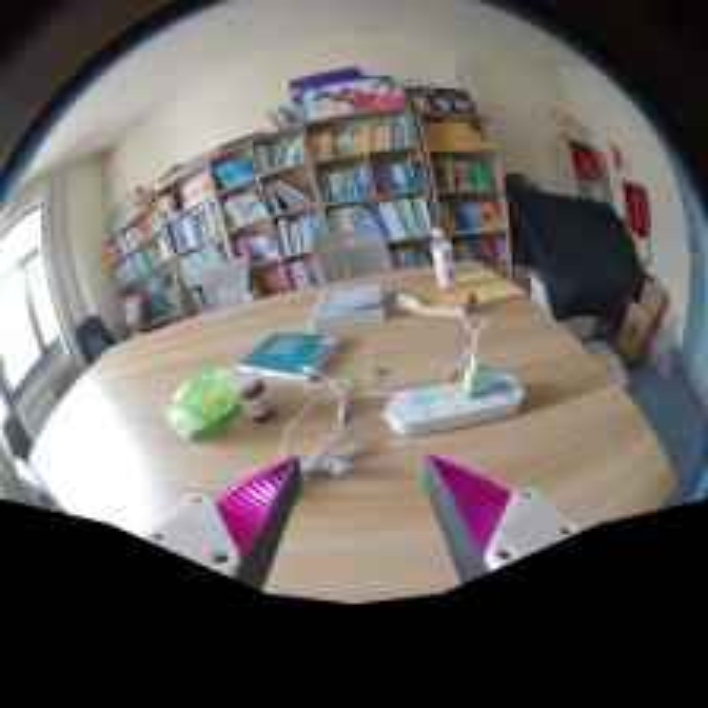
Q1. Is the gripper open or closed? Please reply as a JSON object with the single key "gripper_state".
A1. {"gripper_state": "open"}

Q2. If you stretched a string from the charger at <478, 384> straight to the worktop at <349, 475>, how long would it be? No need to be exact. Reply in plain English.
A2. Around 24 cm.

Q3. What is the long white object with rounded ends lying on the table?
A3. A power strip

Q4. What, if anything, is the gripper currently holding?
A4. Nothing

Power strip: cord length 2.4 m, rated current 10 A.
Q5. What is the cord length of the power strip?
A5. 2.4 m

Q6. Depth of the charger at <478, 384> from the viewer? No need to be exact. Reply in plain English.
A6. The charger at <478, 384> sits about 39 cm away.

